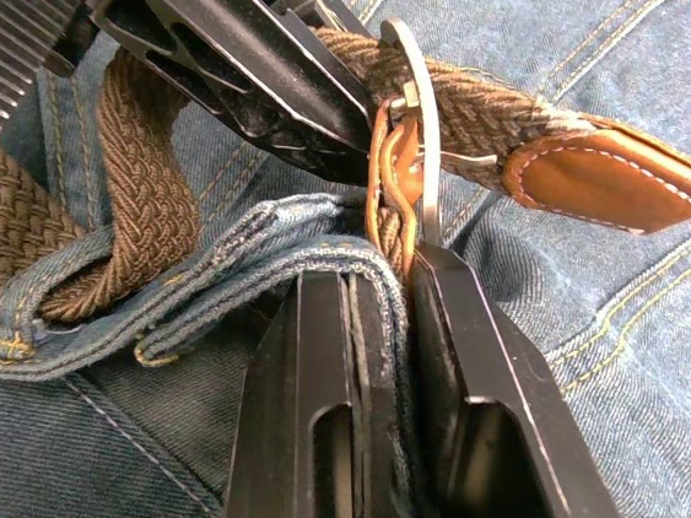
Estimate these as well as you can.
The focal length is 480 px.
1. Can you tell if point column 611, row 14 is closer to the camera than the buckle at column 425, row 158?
nope
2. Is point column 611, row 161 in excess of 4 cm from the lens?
yep
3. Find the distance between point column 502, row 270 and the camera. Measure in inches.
Maybe 5 in.
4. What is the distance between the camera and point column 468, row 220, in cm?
Somewhere near 14 cm.
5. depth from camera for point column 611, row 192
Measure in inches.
About 4 in.
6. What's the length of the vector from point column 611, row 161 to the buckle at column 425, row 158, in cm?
The distance is about 3 cm.
